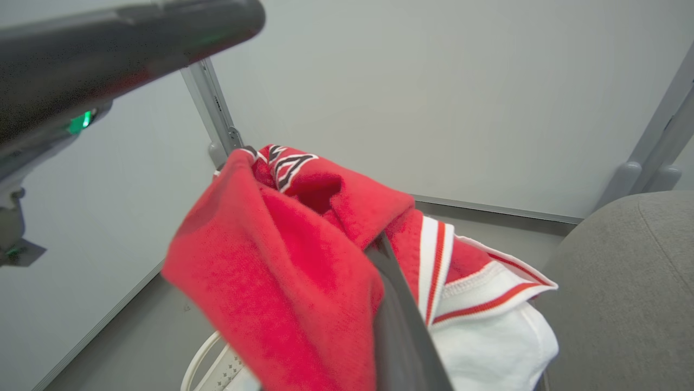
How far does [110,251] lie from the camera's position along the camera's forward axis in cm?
49.6

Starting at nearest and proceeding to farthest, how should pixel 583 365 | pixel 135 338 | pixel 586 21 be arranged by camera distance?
pixel 583 365
pixel 586 21
pixel 135 338

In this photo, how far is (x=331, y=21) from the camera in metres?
0.525

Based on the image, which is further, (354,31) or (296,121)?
(296,121)

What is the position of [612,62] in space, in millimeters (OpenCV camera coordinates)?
(439, -220, 415)

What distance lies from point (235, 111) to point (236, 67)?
0.125 meters

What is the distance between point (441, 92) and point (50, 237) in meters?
0.739

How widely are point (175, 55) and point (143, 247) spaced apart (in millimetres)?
637

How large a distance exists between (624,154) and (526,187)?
0.582ft

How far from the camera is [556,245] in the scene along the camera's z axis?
2.065 feet

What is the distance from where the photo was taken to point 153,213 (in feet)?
1.851

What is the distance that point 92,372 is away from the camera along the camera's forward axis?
1.635 ft

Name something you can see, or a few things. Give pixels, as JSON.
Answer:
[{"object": "white perforated basket", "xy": [225, 369]}]

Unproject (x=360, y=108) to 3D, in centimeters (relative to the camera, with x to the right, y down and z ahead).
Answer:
(3.2, -19.9, 61.6)

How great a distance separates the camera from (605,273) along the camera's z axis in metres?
0.273

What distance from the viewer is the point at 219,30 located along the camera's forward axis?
0.072 meters

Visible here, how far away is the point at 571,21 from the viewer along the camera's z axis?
1.328 ft
